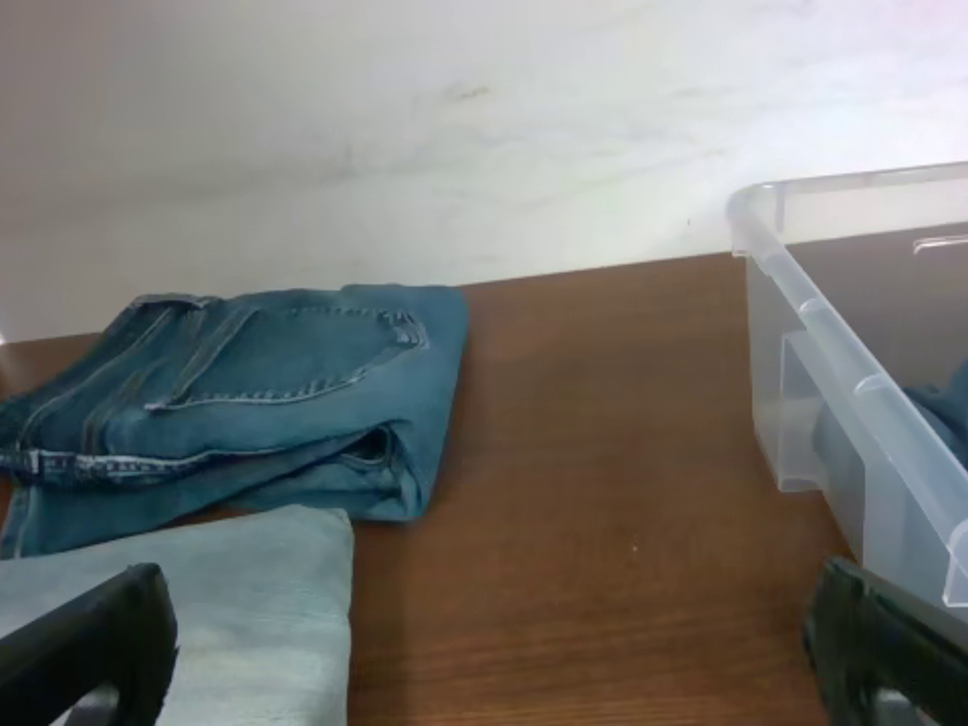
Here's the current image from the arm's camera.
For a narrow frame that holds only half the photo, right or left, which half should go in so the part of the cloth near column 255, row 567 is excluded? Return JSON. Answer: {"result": "right"}
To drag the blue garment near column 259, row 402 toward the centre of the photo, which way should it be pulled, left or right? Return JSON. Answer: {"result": "right"}
